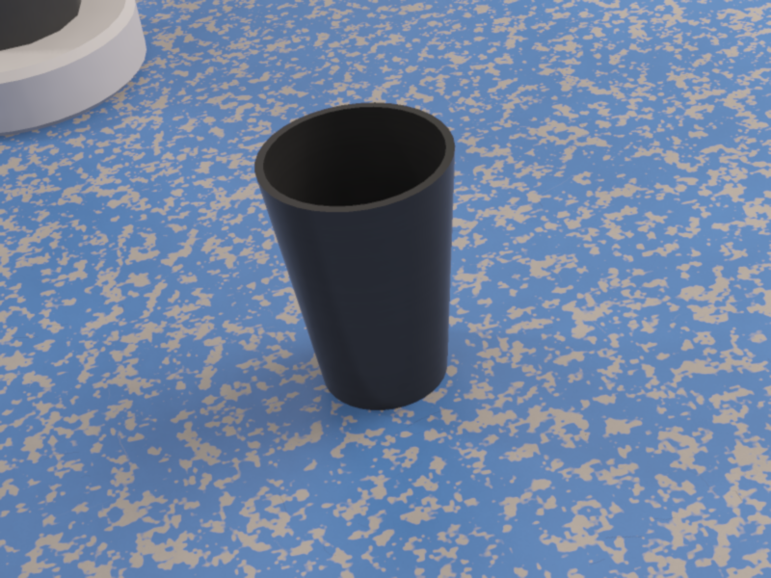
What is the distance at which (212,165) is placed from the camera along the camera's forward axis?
634 millimetres

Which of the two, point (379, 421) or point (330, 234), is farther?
point (379, 421)

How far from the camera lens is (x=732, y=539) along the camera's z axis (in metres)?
0.422

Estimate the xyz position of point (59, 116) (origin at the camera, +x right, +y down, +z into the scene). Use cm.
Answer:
(-16.5, -8.8, 67.6)

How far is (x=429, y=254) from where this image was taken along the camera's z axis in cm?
44.7

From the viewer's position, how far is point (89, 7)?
0.706 m

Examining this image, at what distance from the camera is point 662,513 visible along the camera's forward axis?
43.4cm

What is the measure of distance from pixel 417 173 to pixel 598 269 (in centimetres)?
10.3

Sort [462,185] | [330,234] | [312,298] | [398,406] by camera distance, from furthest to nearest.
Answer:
1. [462,185]
2. [398,406]
3. [312,298]
4. [330,234]

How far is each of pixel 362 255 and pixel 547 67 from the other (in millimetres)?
274

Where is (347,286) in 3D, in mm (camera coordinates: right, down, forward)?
(-13, -1, 444)

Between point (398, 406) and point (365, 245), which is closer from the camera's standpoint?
point (365, 245)

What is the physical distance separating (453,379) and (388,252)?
80mm

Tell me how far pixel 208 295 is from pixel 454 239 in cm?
10.6

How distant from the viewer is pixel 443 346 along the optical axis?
486 millimetres

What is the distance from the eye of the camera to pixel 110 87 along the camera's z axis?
69.0cm

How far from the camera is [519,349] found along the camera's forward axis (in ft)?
1.658
